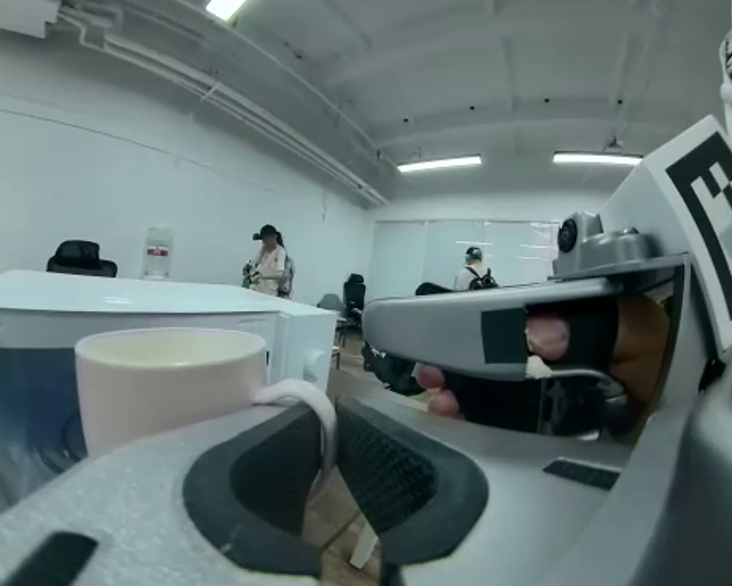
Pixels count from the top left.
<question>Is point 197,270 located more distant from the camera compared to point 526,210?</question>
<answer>No</answer>
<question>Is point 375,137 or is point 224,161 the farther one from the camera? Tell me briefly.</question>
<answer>Point 375,137.</answer>
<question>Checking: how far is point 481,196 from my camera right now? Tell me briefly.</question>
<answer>3.90 metres, roughly.</answer>
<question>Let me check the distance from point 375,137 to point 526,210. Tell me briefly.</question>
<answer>Best guess: 2.79 metres.</answer>
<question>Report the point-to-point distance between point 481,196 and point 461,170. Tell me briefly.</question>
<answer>Looks like 0.61 metres.</answer>
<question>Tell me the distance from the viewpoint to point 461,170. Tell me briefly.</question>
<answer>Somewhere near 4.03 metres.</answer>
